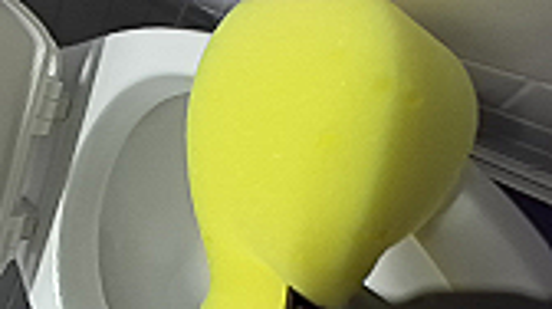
Measured in 3D, the distance from the surface at (119, 14) to the open bowl at (90, 189) is 45.7 centimetres.
Going straight from the surface at (119, 294) to the surface at (73, 205) covers 12.2 centimetres.
Seen from the camera, the surface at (73, 205) lies at a depth of 32.5 centimetres.
